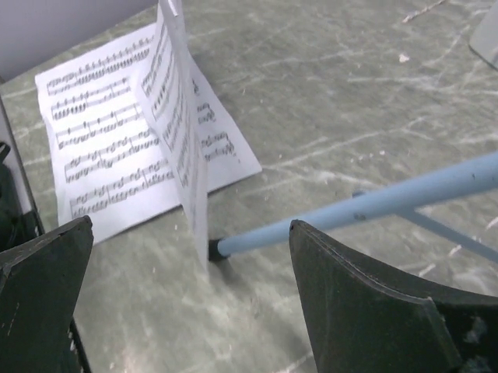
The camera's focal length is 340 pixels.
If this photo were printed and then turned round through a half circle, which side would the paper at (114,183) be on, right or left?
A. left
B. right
B

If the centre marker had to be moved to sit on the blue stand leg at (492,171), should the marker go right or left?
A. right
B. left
A

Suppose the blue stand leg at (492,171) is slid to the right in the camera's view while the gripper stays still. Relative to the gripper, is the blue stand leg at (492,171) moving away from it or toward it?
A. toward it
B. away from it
B

